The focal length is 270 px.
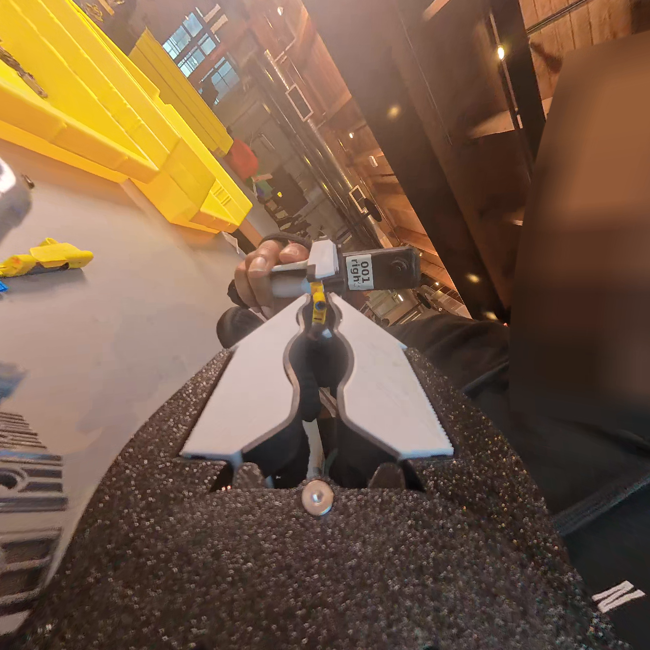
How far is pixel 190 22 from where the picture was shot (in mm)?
3733

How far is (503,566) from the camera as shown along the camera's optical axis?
0.044 meters

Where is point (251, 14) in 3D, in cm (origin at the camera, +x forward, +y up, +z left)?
(461.1, 525.2, 123.9)

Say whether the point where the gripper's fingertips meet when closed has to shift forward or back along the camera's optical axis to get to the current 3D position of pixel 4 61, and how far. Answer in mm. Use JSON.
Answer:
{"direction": "forward", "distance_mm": 162}

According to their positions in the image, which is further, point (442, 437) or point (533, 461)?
point (533, 461)

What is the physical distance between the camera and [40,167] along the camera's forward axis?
25.1 cm

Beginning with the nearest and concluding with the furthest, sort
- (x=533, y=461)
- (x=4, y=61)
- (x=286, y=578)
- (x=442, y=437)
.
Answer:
(x=286, y=578), (x=442, y=437), (x=533, y=461), (x=4, y=61)

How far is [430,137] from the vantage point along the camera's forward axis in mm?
3375

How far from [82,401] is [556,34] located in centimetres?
362.3

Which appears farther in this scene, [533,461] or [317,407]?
[317,407]

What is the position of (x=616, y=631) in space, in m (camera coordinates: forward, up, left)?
(0.156, -0.176, -0.167)

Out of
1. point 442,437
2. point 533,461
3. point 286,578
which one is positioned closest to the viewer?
point 286,578

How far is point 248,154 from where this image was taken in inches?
122.50

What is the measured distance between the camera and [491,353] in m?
0.341

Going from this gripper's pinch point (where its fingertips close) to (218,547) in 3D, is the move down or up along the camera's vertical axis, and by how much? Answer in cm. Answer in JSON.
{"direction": "down", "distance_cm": 5.2}

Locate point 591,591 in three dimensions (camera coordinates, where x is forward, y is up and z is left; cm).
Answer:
(17.3, -16.9, -16.9)

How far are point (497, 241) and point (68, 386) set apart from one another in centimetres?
486.8

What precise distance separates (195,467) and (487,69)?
13.139ft

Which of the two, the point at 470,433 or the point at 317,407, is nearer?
the point at 470,433

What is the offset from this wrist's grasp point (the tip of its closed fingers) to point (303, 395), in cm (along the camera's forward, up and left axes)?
(20.6, -10.7, 2.8)

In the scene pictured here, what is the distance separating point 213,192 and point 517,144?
12.285ft

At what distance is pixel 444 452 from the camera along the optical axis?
0.211 ft

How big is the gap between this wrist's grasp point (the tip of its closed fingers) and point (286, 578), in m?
0.123

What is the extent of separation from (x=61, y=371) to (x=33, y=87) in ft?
1.355

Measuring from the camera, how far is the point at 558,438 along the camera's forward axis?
24.1cm

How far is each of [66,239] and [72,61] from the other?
0.300 meters

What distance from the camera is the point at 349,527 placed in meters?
0.048
